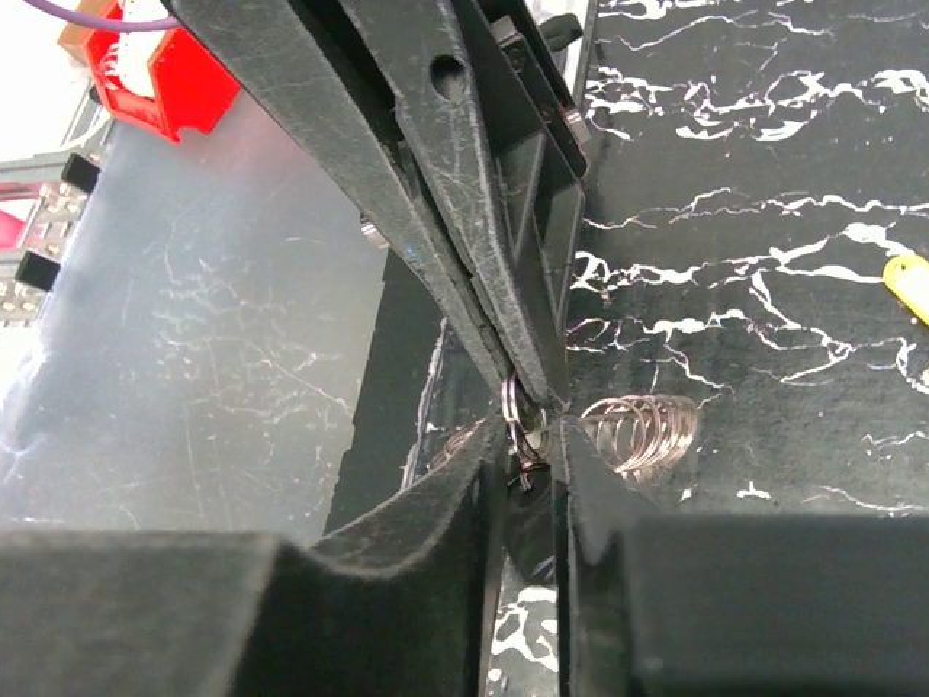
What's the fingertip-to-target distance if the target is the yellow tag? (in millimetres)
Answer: 272 mm
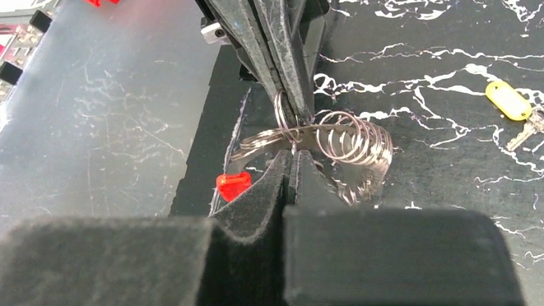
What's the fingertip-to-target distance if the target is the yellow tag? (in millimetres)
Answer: 279 mm
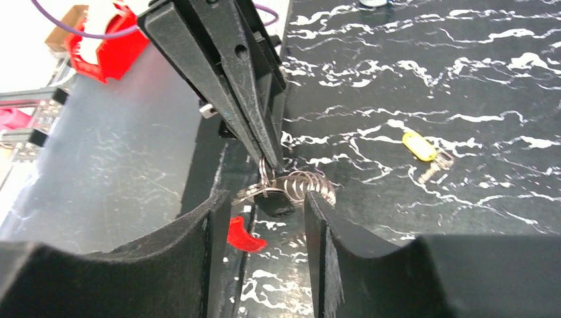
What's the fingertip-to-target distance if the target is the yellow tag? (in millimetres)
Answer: 295 mm
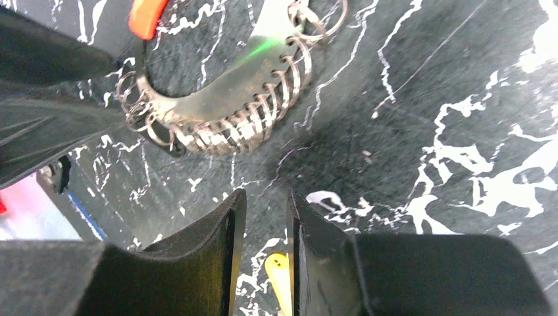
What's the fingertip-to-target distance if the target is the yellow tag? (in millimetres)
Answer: 60 mm
